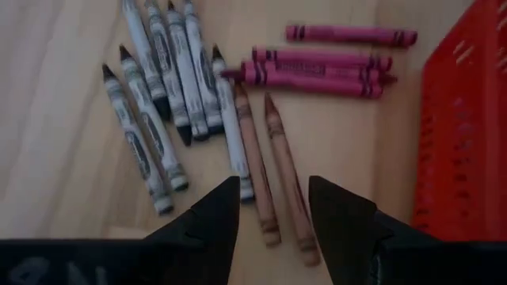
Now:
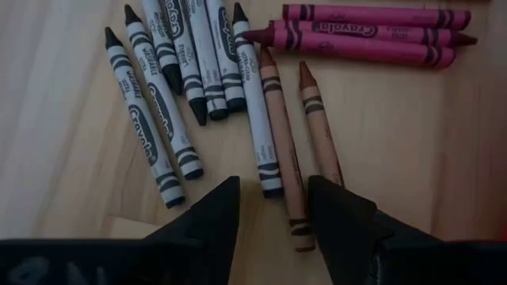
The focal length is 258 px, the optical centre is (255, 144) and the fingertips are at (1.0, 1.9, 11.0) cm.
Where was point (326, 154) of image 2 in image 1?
[287, 168]
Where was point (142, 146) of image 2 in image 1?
[137, 164]
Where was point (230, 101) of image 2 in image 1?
[211, 126]
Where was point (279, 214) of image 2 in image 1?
[253, 216]
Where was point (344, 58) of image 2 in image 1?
[300, 91]
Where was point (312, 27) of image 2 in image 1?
[275, 67]
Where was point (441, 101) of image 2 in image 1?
[375, 124]
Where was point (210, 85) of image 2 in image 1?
[194, 113]
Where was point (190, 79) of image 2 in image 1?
[177, 108]
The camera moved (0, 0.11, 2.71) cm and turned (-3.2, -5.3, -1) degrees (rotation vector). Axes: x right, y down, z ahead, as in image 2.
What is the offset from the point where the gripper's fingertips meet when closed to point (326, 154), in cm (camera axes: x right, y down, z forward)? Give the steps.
Same point in image 1: (287, 168)
Lens distortion: small
Without the rotation = (287, 168) rotated by (3.2, 5.3, 1) degrees = (311, 155)
Disparity in x = 311 - 326 = -15 px
Pixels from centre = 311 - 255 = 56 px
Depth = (focal length * move right - pixels from centre * move ahead) / disparity = (258 * 0 - 56 * 2.71) / (-15) = (0 - 151.76) / (-15) = -151.76 / (-15) = 10.1 cm
Right of the camera = (x - centre x) * depth / focal length = (326 - 255) * 10.1 / 258 = 2.8 cm
Down from the camera = (y - centre y) * depth / focal length = (154 - 144) * 10.1 / 258 = 0.4 cm
From the fingertips = (right, down, depth) - fingertips = (2.8, 0.4, 10.1) - (1.0, 1.9, 11.0) = (1.8, -1.5, -0.9) cm
Between the fingers? maybe
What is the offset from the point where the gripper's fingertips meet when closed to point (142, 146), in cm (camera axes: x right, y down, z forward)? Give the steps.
Same point in image 1: (137, 164)
Lens distortion: small
Without the rotation = (137, 164) rotated by (3.2, 5.3, 1) degrees = (165, 147)
Disparity in x = 165 - 142 = 23 px
Pixels from centre = 165 - 255 = -90 px
Depth = (focal length * move right - pixels from centre * move ahead) / disparity = (258 * 0 - (-90) * 2.71) / 23 = (0 - (-243.9)) / 23 = 243.9 / 23 = 10.6 cm
Right of the camera = (x - centre x) * depth / focal length = (142 - 255) * 10.6 / 258 = -4.6 cm
Down from the camera = (y - centre y) * depth / focal length = (146 - 144) * 10.6 / 258 = 0.1 cm
From the fingertips = (right, down, depth) - fingertips = (-4.6, 0.1, 10.6) - (1.0, 1.9, 11.0) = (-5.6, -1.8, -0.4) cm
Between the fingers? no
